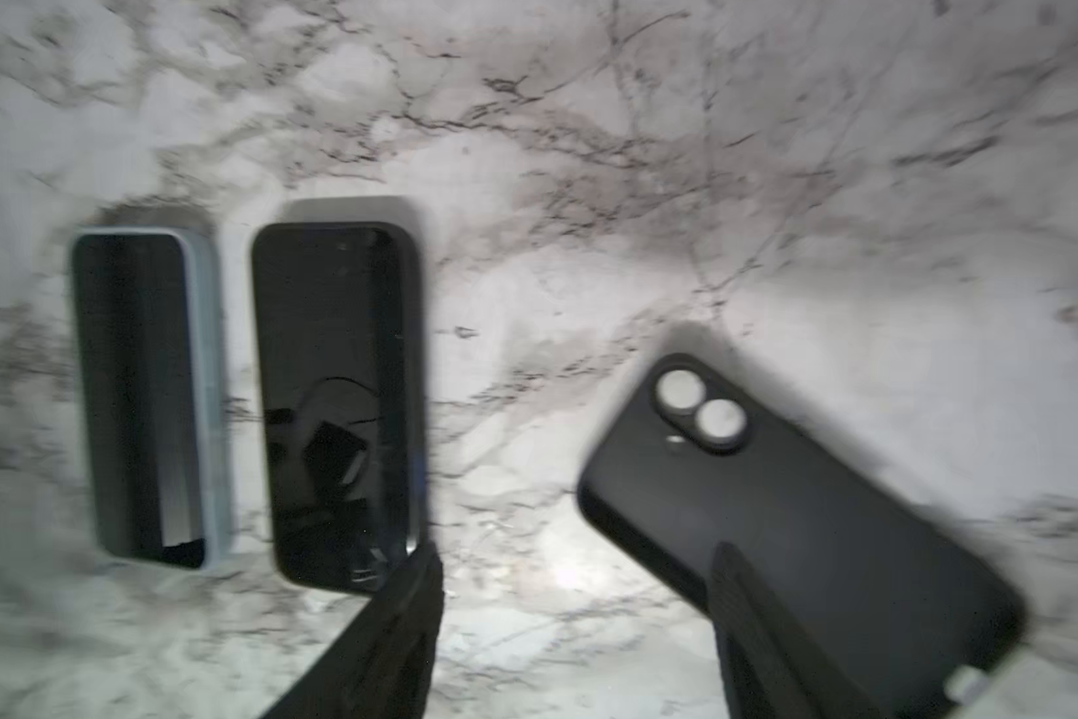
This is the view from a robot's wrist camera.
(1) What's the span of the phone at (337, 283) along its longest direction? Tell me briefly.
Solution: Best guess, 14.8 centimeters.
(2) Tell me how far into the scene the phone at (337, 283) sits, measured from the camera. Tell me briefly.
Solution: I'd say 17.8 centimeters.
